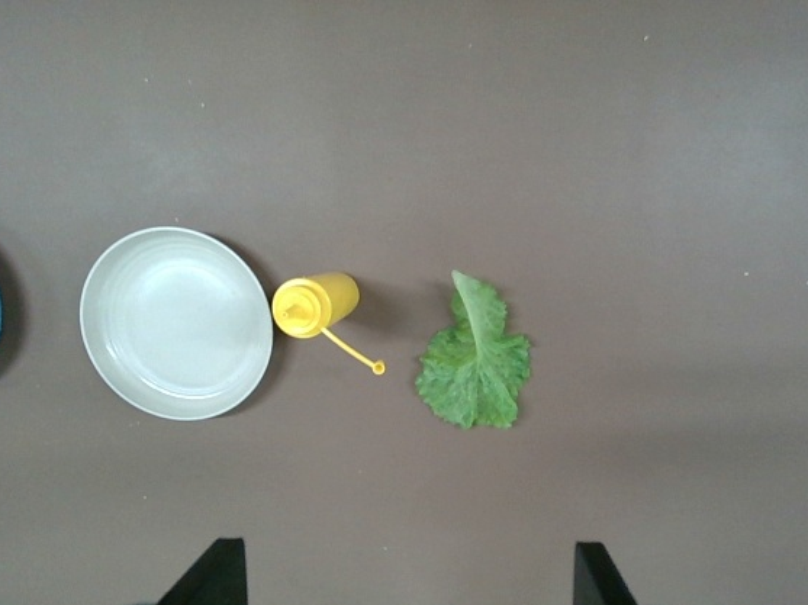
If you listed the objects in the order a Hebrew reader scans a line, which comes first, the yellow squeeze bottle near x=311, y=303 or the leaf near x=475, y=370?
Answer: The leaf
With zero at the image's left edge, would a horizontal ruler reading at the leaf near x=475, y=370 exceed one at the yellow squeeze bottle near x=311, y=303?
Answer: Yes
